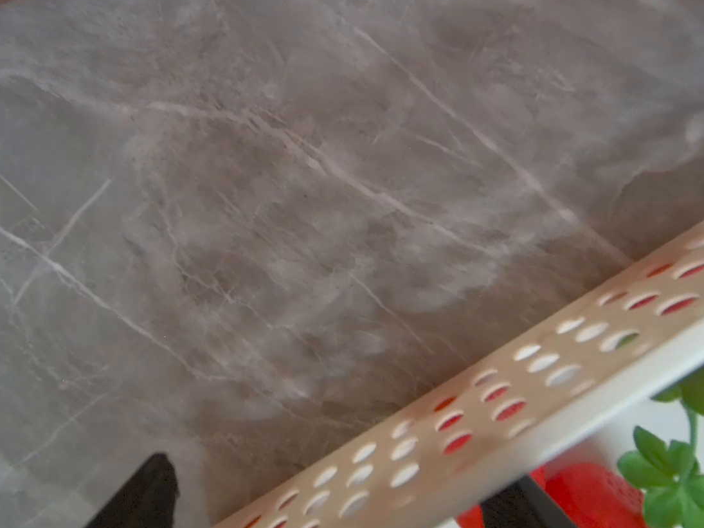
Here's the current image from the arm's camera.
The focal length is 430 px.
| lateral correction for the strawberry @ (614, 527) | right |
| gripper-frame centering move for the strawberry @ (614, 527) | 8.3 cm to the right and 4.3 cm down |
